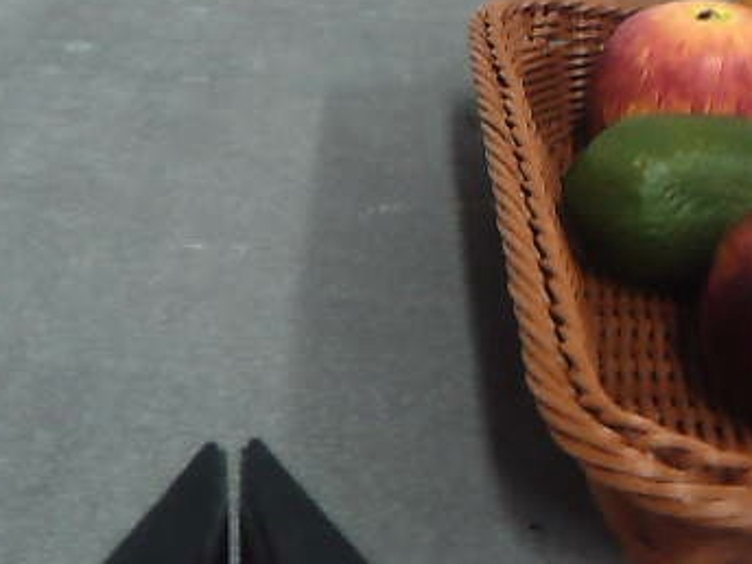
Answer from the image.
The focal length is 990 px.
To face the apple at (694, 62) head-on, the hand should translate 6 inches to the right and 0 inches up.
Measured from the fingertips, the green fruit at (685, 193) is 9 inches away.
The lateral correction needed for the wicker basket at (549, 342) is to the right.
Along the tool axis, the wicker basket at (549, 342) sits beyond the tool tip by 4 inches.
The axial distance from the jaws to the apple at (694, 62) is 10 inches.
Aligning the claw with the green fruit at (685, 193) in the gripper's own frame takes 5 inches to the right and 1 inch down.
